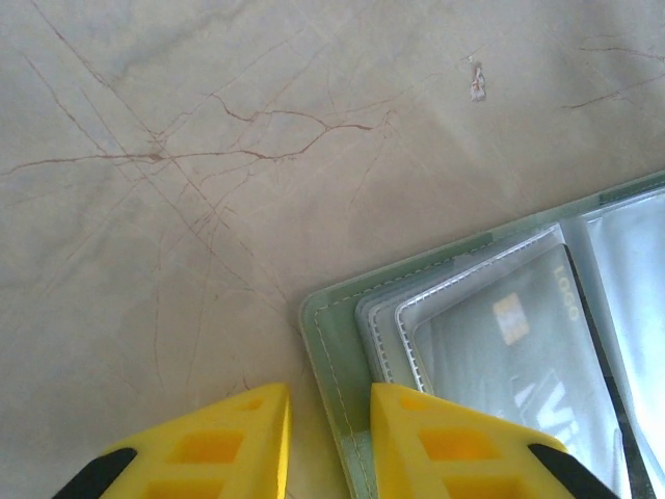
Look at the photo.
- Estimate the extra distance from the camera to the surface at (245, 300) compared with the surface at (272, 472). Round it.
- 2 cm
- Is the surface at (473, 394) at less than 20 cm from the camera? Yes or no?
- yes
- The surface at (53, 350) is how far from the surface at (21, 140)? Round it.
- 4 cm
- Compute the depth of the surface at (477, 265) in camera coordinates. Round it.
- 10 cm
- How far is the surface at (21, 140) from me, looking through this camera? Round it.
- 8 cm
- Estimate the camera's range to the surface at (167, 394). Round it.
- 9 cm
- how far away is the surface at (53, 350) from the camera in this shot
Round it.
- 8 cm
